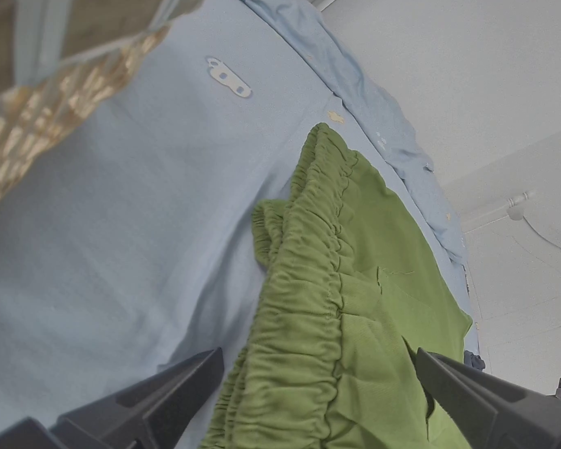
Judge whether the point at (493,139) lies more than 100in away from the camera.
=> no
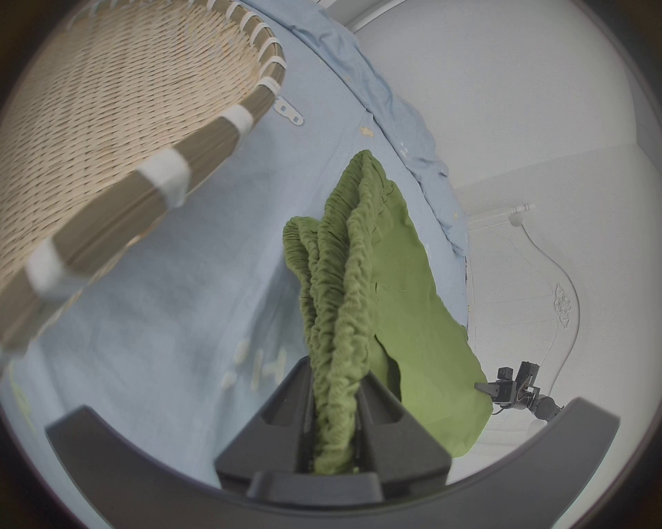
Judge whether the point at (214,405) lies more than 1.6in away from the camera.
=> yes
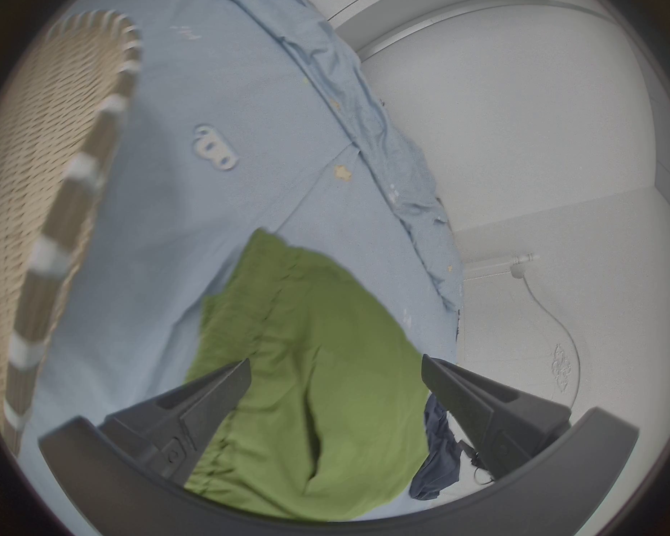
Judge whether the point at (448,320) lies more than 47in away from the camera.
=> no
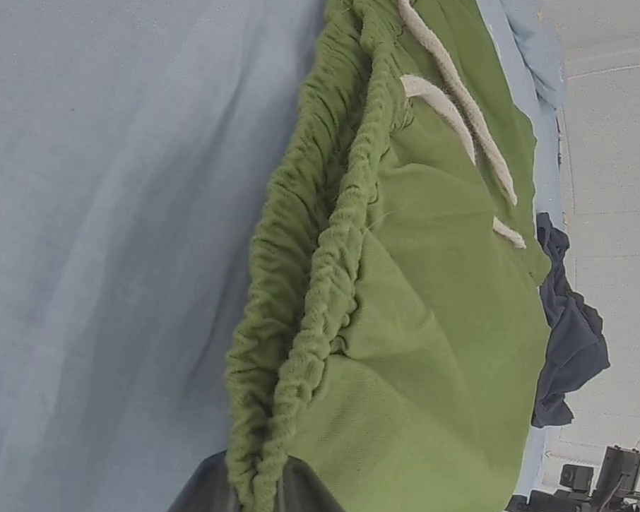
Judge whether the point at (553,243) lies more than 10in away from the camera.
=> yes
